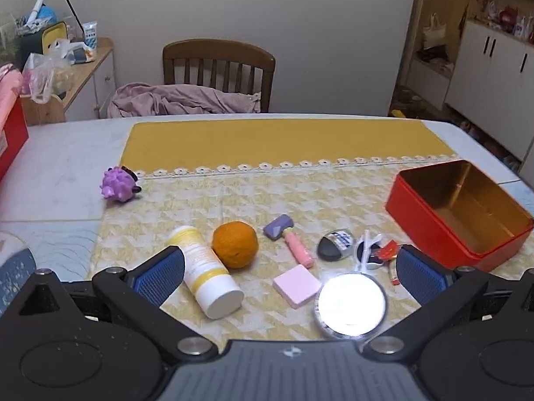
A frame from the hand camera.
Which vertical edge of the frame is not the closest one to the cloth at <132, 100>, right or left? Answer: Right
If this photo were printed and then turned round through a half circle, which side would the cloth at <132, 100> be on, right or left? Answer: Right
